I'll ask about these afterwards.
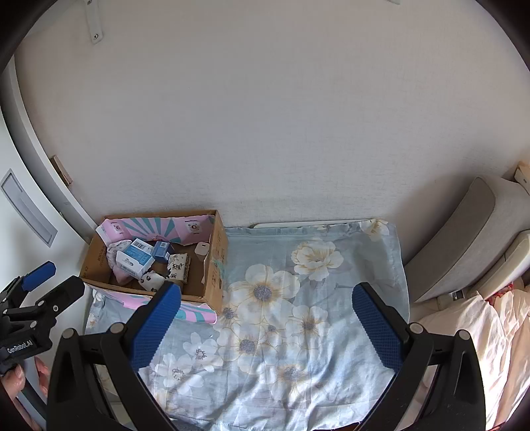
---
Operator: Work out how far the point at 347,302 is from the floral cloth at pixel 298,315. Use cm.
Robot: 9.5 centimetres.
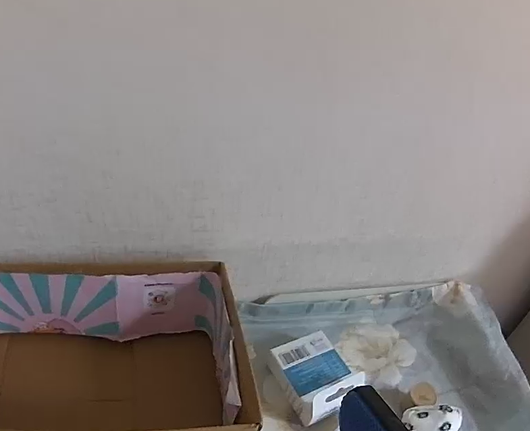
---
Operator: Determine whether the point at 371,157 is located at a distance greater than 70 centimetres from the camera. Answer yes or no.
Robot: No.
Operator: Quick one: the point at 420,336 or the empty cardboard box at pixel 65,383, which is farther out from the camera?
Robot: The point at 420,336.
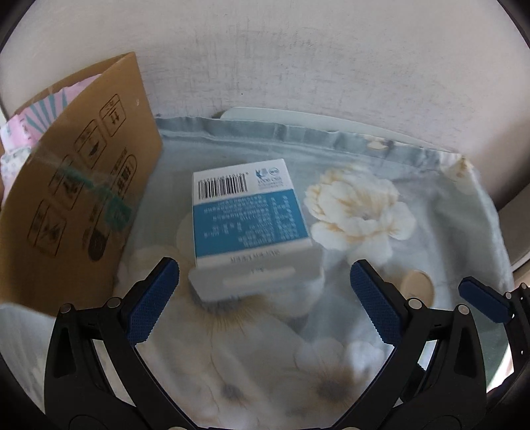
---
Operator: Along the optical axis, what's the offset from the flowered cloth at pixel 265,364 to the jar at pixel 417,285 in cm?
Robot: 2.0 centimetres.
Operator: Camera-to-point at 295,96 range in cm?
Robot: 17.4 centimetres.
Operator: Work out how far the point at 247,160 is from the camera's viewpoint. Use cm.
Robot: 14.3 centimetres.
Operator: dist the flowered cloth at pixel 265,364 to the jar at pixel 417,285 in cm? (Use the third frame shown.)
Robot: 10.2 centimetres.
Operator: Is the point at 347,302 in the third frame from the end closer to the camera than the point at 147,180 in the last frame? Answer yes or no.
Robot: No.
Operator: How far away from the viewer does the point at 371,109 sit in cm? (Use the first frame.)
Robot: 21.6 centimetres.
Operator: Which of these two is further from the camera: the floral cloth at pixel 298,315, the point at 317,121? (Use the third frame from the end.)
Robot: The floral cloth at pixel 298,315.
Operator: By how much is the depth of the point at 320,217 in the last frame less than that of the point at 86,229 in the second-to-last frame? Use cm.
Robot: 22.3 centimetres.
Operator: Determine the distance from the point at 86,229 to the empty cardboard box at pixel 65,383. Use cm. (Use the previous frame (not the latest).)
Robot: 15.6 centimetres.
